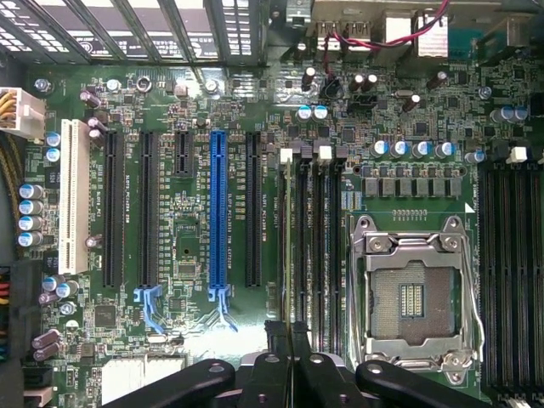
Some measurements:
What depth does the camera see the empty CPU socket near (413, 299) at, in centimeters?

20.6 centimeters

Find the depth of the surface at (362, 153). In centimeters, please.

21.0 centimeters

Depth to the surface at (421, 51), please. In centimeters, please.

18.3 centimeters

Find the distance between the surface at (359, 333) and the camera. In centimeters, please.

20.4 centimeters

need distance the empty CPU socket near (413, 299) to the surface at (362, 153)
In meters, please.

0.096 meters

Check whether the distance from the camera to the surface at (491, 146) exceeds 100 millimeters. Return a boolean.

True

